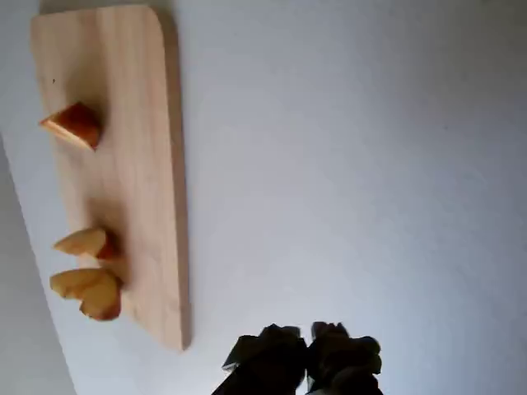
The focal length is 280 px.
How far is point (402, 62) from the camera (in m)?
0.097
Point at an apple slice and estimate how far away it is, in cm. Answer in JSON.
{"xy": [76, 123], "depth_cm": 17.7}
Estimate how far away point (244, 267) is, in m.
0.174
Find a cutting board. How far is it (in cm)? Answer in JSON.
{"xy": [101, 58], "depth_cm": 16.5}
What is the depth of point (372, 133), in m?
0.109
